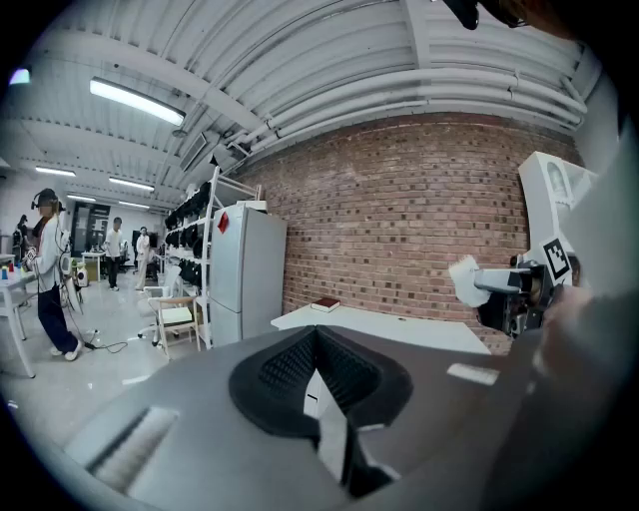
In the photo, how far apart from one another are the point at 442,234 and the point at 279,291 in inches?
59.72

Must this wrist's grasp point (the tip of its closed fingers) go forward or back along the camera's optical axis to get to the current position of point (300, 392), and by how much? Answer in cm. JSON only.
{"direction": "back", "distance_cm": 3.2}

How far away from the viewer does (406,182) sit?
3.436 feet

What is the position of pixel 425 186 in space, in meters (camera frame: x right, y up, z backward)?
(0.873, 0.527, -0.972)

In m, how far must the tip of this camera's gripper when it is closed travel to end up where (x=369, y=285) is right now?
1.157

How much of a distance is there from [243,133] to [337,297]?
230.1 cm

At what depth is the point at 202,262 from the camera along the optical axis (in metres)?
1.253

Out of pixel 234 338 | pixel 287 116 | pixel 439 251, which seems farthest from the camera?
pixel 287 116

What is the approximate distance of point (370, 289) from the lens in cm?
115.3

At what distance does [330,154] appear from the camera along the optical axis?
1.407m

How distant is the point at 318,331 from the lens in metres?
0.096

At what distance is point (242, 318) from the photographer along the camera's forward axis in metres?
1.081

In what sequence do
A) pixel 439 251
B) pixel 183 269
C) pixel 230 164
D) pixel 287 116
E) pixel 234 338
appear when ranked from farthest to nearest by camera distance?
pixel 230 164 → pixel 183 269 → pixel 287 116 → pixel 234 338 → pixel 439 251

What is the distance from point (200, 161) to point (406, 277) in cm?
335.7

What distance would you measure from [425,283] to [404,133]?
1335 millimetres

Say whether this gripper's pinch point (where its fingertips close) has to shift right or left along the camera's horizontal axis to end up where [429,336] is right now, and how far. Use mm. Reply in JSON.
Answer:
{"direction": "right", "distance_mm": 663}

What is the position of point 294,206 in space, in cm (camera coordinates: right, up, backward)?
(-22.8, 51.1, -159.3)

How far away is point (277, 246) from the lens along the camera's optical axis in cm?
141.0

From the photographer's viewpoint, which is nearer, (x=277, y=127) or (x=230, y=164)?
(x=277, y=127)

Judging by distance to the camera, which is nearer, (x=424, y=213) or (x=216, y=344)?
(x=424, y=213)

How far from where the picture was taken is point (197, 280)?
1221 mm

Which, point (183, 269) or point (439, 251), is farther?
point (183, 269)

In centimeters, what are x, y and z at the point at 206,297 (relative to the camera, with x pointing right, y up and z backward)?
(-107.0, -44.6, -126.2)

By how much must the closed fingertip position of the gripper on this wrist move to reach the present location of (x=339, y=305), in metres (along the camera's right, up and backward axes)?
(0.209, -0.410, -1.147)

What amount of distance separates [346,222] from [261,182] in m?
1.415

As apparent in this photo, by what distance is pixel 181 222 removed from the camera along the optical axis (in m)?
1.919

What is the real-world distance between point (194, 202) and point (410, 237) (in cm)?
222.5
